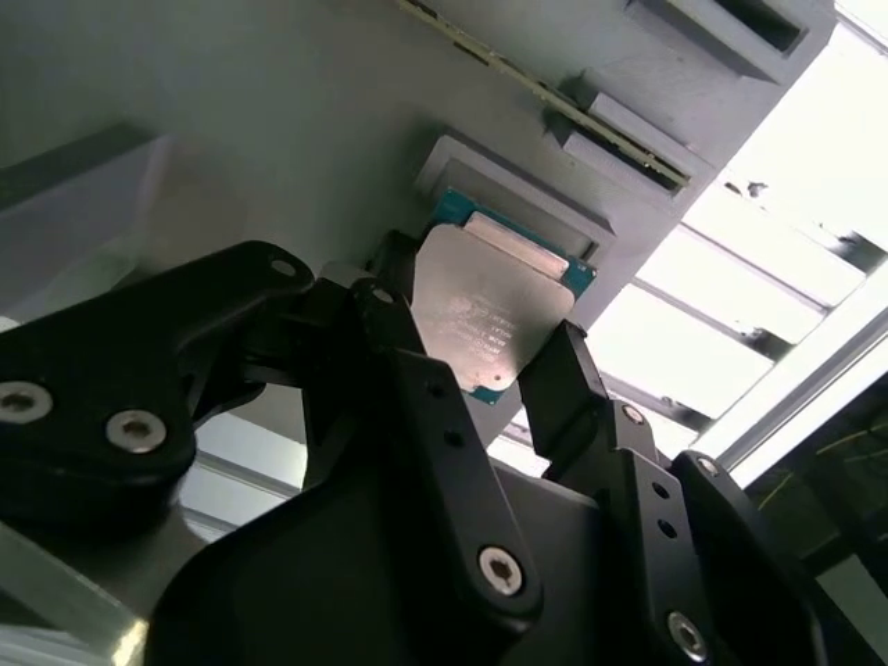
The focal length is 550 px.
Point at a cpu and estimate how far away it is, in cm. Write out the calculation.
Position in the image: (493, 299)
Edges: (418, 267), (546, 339)
Apparent size = √((546 - 418)² + (339 - 267)²) = 147 px
True size ≈ 4.0 cm
Distance from the camera = focal length · true size / apparent size = 550 · 4.0 / 147 = 15.0 cm
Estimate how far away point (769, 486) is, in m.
1.35
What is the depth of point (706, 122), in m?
0.15
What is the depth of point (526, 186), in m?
0.15
